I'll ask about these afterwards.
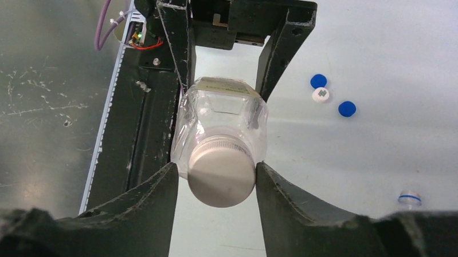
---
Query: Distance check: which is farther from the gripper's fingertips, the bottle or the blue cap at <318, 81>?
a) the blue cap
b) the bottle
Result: a
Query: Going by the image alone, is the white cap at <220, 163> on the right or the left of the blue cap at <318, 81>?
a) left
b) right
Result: a
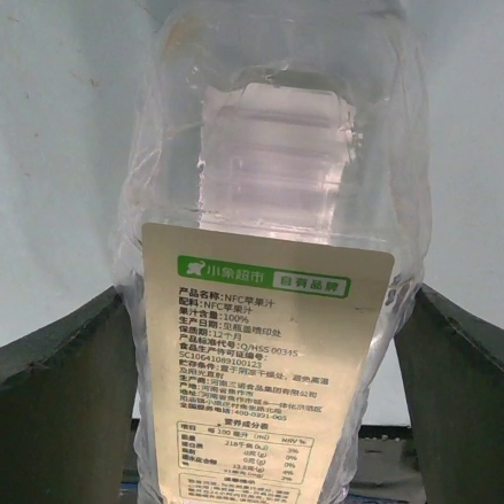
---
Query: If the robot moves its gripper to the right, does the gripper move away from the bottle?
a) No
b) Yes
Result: a
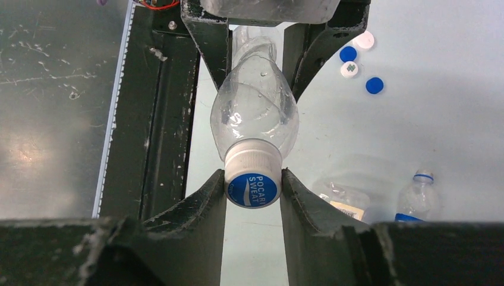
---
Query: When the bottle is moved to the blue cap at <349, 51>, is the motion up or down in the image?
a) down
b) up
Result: b
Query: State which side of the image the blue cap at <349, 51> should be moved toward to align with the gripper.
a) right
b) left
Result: b
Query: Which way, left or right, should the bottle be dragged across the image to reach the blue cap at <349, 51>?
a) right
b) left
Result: a
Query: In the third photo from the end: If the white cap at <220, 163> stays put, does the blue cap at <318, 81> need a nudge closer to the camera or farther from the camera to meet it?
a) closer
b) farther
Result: a
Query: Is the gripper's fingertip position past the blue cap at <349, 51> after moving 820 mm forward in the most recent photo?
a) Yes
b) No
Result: a
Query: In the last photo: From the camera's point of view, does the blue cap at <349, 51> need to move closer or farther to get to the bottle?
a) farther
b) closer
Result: b
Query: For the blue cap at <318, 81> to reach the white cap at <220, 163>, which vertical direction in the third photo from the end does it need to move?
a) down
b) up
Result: a
